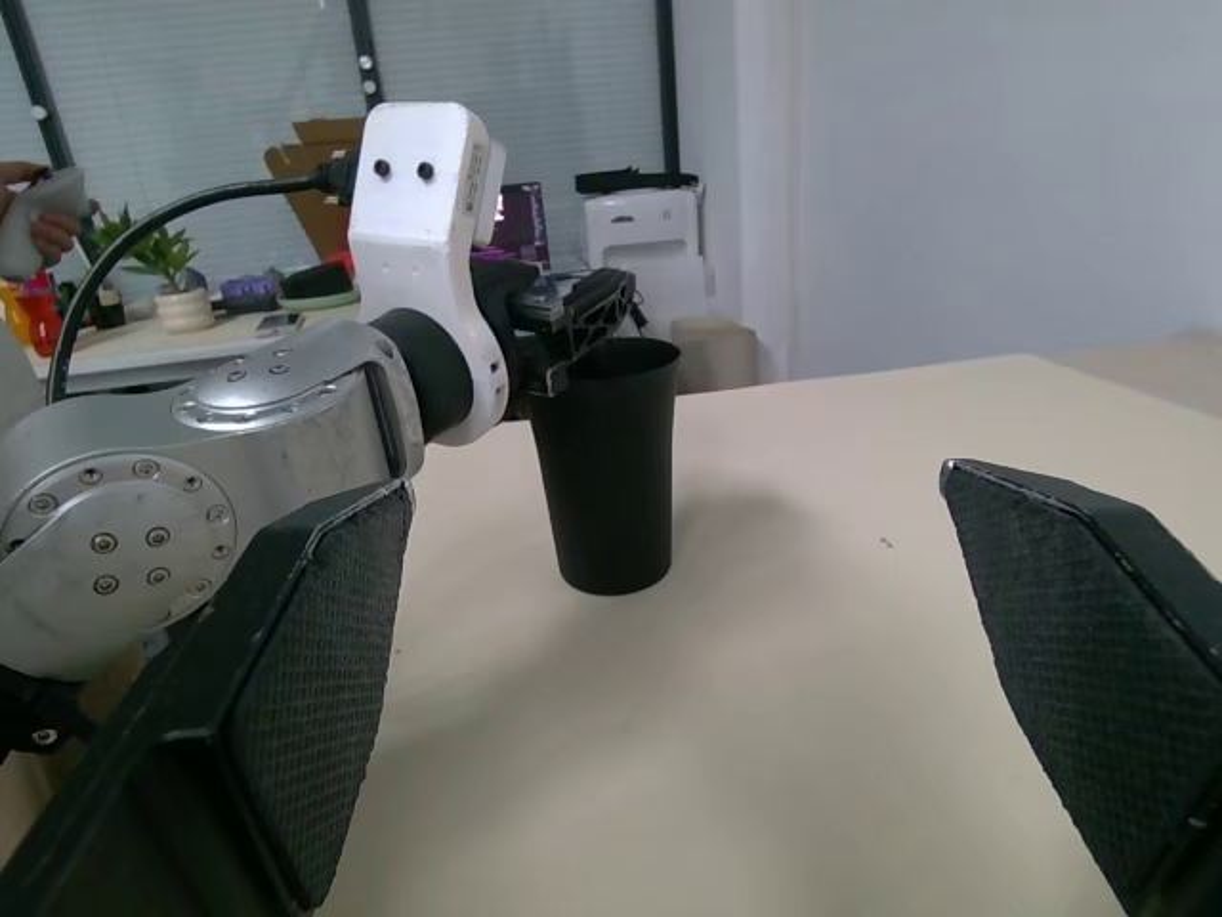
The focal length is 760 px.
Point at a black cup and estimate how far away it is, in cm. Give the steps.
Pixel: (600, 478)
Endpoints: (540, 463), (670, 468)
Size in the image = √((670 - 540)² + (468 - 463)²) = 130 px
True size ≈ 6.0 cm
Depth = focal length × true size / size in the image = 760 × 6.0 / 130 = 35.1 cm
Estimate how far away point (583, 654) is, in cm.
32.6
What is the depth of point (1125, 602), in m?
0.07
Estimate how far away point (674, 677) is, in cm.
30.5
